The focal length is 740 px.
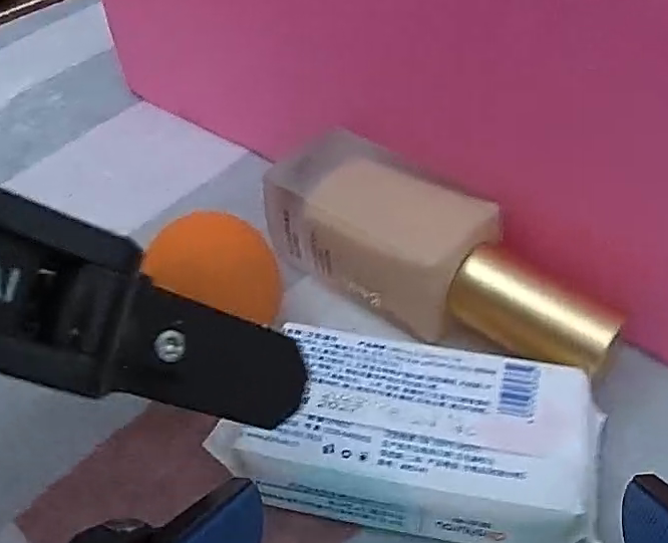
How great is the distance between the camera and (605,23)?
14.4 cm

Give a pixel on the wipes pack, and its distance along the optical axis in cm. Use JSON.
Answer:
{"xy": [429, 448], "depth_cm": 15.5}

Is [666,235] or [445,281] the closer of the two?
[666,235]

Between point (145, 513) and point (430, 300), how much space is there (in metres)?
0.091

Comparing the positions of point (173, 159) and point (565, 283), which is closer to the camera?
point (565, 283)

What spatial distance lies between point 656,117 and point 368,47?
0.083 m

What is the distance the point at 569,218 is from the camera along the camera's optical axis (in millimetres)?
186

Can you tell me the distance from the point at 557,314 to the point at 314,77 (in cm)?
10.4

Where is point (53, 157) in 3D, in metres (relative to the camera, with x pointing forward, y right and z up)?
(0.291, -0.116, 0.048)

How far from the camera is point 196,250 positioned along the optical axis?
193mm

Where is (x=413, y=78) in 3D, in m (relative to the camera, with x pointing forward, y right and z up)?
(0.195, 0.020, 0.052)

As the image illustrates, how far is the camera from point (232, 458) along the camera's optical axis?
0.167 meters

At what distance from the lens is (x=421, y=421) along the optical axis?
16.0 centimetres

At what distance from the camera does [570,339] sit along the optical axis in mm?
177

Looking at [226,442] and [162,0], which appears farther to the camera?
[162,0]

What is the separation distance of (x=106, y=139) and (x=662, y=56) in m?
0.225

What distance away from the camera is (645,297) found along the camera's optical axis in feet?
0.603

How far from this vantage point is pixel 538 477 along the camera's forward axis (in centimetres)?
14.6

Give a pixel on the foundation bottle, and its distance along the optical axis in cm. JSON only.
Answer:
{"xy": [407, 257], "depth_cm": 19.3}
